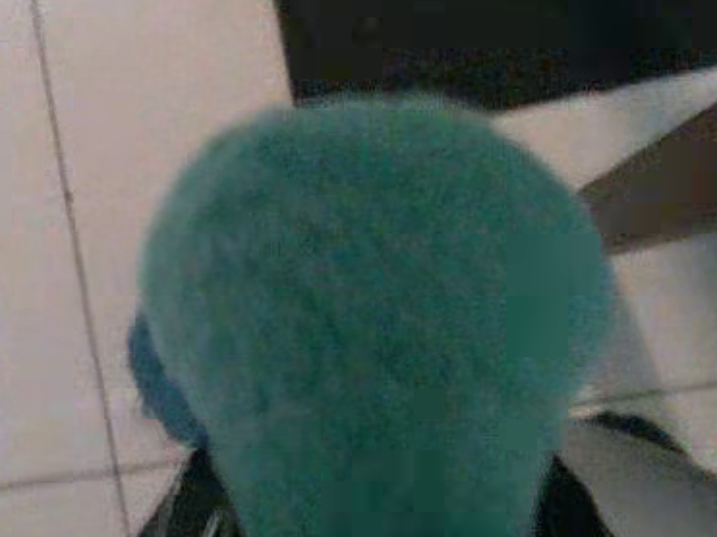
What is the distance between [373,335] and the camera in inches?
2.54

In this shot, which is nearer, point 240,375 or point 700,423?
point 240,375

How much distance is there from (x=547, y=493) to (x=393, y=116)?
0.040 meters

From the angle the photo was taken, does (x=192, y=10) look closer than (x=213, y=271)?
No

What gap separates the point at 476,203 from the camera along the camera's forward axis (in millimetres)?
73

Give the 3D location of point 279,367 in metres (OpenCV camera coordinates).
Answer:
(-0.007, 0.008, 0.064)

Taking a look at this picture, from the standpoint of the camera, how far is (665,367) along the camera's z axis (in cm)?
58.7

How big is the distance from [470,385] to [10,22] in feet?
2.193

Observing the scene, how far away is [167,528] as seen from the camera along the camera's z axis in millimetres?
72

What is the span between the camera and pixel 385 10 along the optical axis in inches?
23.91

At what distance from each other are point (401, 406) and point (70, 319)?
591mm

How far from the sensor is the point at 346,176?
7.0 cm

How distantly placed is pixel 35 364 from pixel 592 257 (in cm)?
60.2

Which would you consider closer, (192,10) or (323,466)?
(323,466)

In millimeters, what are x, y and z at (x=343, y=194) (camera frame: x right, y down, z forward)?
(-1, -6, 69)

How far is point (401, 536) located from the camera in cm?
6.3

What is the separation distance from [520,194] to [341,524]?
3.4 centimetres

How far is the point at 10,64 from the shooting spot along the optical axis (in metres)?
0.627

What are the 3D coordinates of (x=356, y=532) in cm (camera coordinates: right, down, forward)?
(0.0, 2.1, 6.3)

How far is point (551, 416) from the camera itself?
72mm
